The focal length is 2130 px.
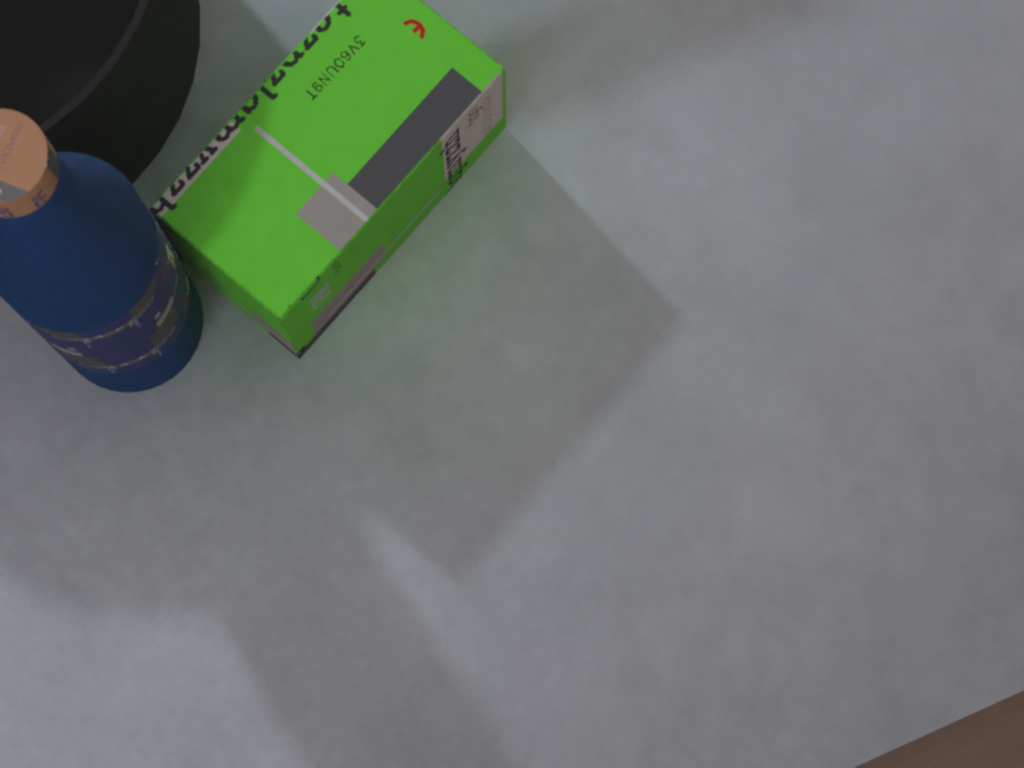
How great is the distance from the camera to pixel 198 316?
865mm

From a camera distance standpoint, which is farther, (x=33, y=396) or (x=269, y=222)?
(x=33, y=396)

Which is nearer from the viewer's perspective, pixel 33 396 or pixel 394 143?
pixel 394 143

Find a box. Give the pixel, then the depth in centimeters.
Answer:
[334,163], 81.4 centimeters

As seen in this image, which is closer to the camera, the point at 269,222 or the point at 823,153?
the point at 269,222

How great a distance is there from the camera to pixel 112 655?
2.797 ft

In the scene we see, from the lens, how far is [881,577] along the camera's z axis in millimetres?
859

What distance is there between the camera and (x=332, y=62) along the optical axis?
0.822 m

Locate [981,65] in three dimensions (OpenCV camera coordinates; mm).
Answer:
(198, -134, 900)

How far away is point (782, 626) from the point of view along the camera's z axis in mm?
855

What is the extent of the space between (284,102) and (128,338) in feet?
0.362

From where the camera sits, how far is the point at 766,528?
863 millimetres

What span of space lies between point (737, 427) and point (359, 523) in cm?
15.9

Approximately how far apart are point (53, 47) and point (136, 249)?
19.5cm

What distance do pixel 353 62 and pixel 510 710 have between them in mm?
262

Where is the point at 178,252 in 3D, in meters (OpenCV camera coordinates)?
(-0.136, -0.054, 0.868)

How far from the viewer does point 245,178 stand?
0.813m

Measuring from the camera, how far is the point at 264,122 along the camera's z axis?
81.7 centimetres
